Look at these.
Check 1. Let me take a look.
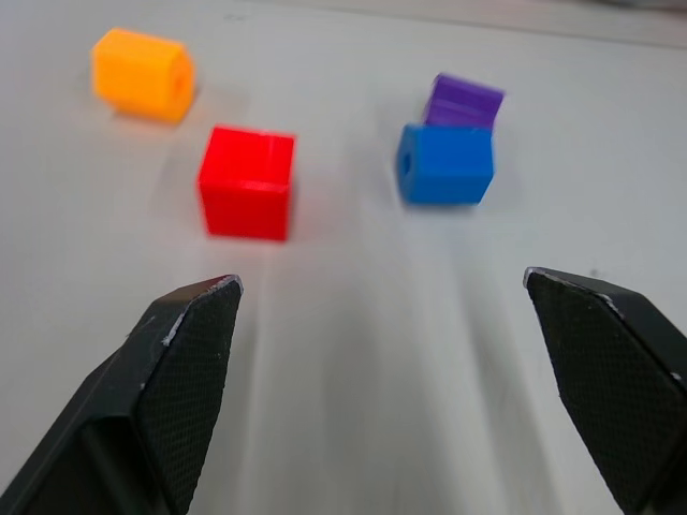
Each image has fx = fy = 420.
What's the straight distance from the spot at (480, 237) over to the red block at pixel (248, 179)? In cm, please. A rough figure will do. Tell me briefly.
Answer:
My estimate is 9 cm.
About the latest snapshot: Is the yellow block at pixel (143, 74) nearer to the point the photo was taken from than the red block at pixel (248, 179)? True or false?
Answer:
false
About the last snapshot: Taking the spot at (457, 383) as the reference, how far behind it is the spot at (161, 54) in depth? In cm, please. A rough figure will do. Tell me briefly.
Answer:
Around 3 cm, I think.
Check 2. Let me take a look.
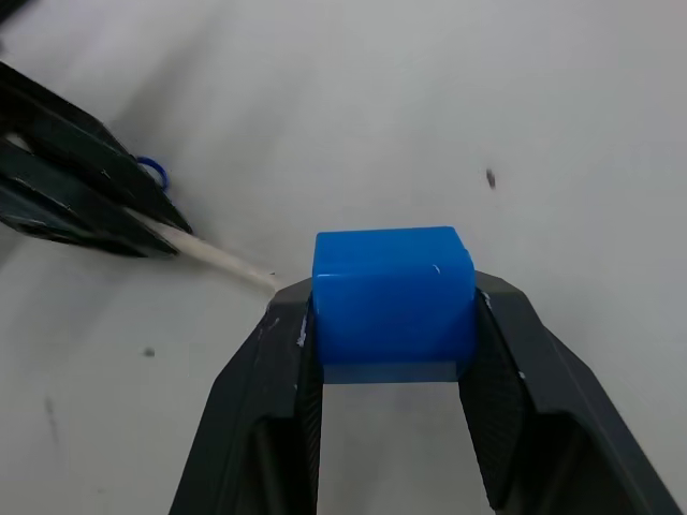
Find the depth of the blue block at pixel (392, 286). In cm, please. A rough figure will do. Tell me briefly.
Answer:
7 cm or so.
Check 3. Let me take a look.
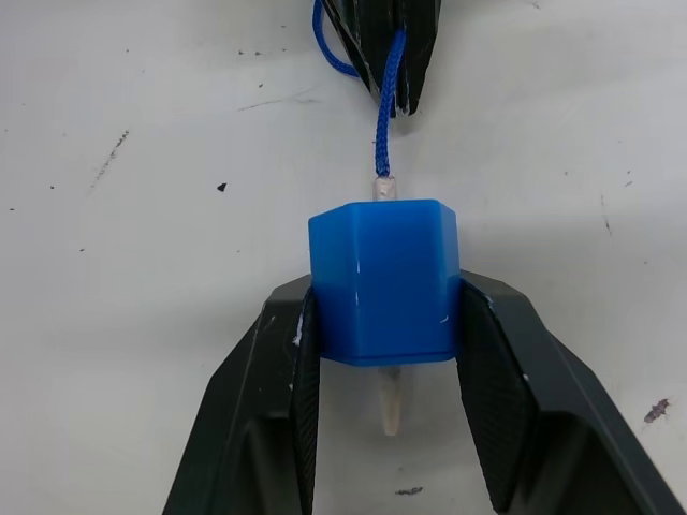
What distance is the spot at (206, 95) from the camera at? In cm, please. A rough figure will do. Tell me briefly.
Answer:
It's 12 cm away.
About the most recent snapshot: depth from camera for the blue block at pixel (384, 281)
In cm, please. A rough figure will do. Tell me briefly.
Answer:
I'd estimate 8 cm.
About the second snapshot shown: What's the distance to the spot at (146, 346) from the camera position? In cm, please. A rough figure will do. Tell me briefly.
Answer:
It's about 13 cm away.
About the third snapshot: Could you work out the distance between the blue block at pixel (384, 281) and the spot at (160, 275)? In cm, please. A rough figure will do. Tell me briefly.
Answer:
Best guess: 6 cm.
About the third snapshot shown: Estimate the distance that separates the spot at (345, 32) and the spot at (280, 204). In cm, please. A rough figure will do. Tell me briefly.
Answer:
Roughly 5 cm.
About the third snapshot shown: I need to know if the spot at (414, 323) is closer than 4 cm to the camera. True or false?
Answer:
false
